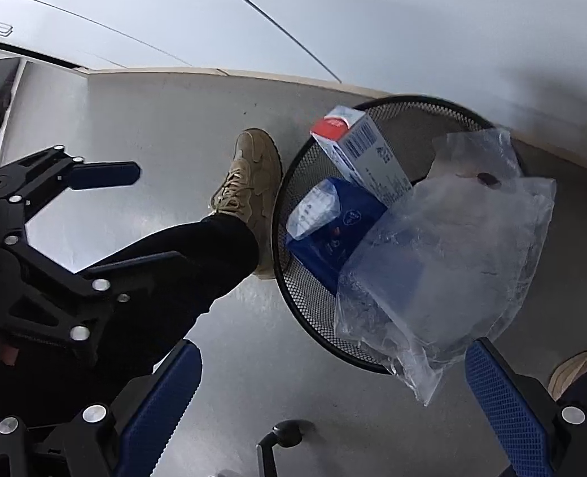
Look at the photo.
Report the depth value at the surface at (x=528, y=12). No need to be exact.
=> Around 184 mm
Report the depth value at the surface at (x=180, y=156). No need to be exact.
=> Around 929 mm
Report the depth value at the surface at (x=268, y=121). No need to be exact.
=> Around 773 mm
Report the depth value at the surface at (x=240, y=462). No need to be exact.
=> Around 744 mm
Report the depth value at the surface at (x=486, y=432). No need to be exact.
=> Around 475 mm
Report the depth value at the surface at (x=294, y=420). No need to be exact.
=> Around 669 mm
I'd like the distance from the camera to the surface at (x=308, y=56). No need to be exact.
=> Around 486 mm
